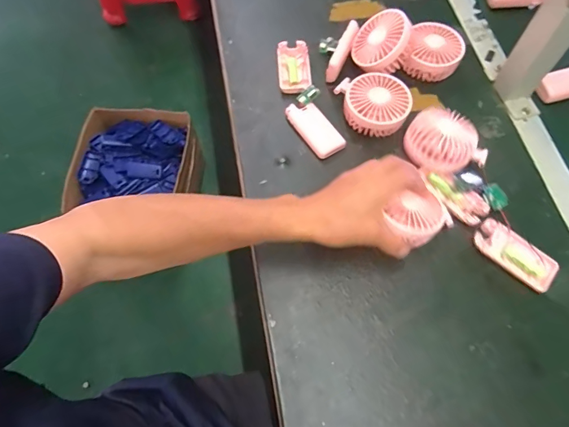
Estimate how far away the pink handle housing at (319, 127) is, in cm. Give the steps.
Edge pixels: (291, 103), (334, 153)
Actual size: about 9.0 cm
Size in the image = sqrt((334 - 291)^2 + (153 - 103)^2) = 66 px
Focal length: about 410 px
Depth = focal length * actual size / size in the image = 410 * 9.0 / 66 = 55.9 cm
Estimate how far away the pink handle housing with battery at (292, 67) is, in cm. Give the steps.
Edge pixels: (286, 41), (291, 94)
Actual size: about 8.0 cm
Size in the image = sqrt((291 - 286)^2 + (94 - 41)^2) = 53 px
Depth = focal length * actual size / size in the image = 410 * 8.0 / 53 = 61.9 cm
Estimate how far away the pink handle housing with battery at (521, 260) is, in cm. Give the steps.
Edge pixels: (478, 228), (553, 281)
Actual size: about 11.0 cm
Size in the image = sqrt((553 - 478)^2 + (281 - 228)^2) = 92 px
Depth = focal length * actual size / size in the image = 410 * 11.0 / 92 = 49.0 cm
